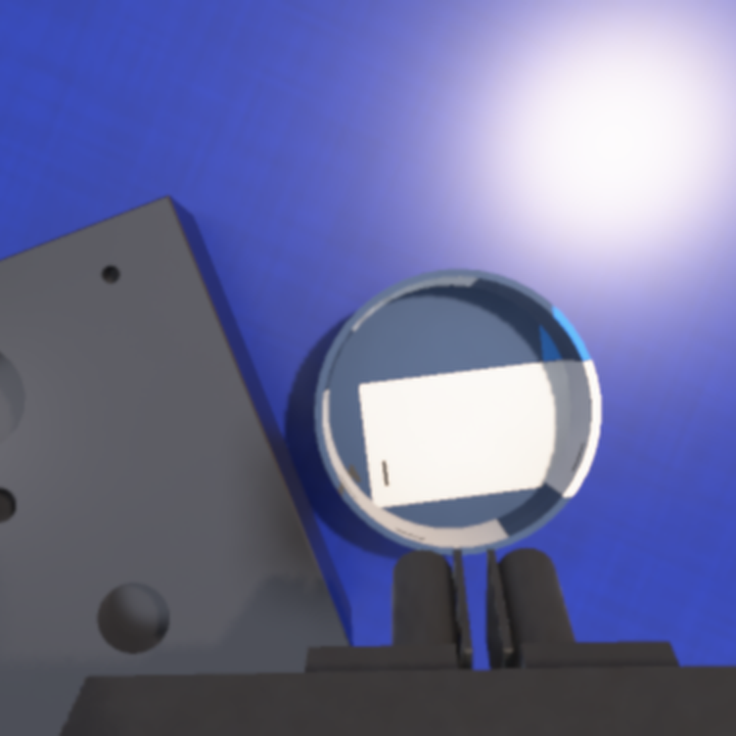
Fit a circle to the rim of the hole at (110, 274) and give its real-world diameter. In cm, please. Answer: 0.4 cm
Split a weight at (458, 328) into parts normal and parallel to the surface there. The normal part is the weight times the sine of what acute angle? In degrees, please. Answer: 90°
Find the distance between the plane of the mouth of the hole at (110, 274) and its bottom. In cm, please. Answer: 0.8 cm
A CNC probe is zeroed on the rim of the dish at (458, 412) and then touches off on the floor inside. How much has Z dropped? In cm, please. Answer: 1.8 cm
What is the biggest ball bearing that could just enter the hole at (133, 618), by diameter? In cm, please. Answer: 1.7 cm
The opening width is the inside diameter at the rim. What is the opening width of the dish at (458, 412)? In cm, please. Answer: 6.9 cm
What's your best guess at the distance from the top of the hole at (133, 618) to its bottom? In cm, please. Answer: 1.2 cm
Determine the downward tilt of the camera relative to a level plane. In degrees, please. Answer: 87°
